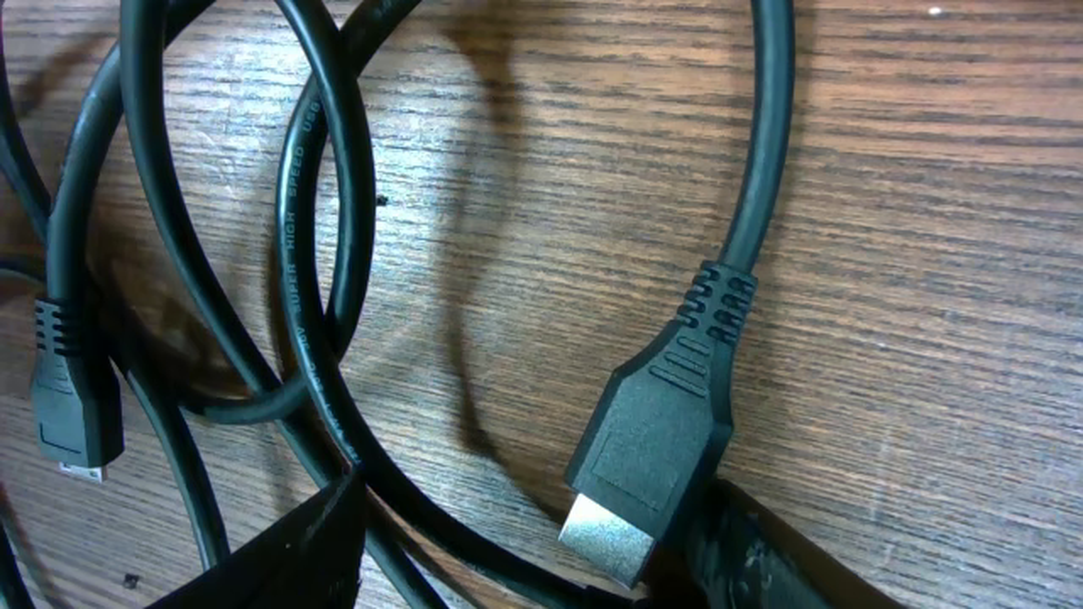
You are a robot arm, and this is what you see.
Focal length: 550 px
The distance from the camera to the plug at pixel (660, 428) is 3.4 inches.
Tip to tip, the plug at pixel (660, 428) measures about 2.1 inches.
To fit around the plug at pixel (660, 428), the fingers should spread 0.8 inches.
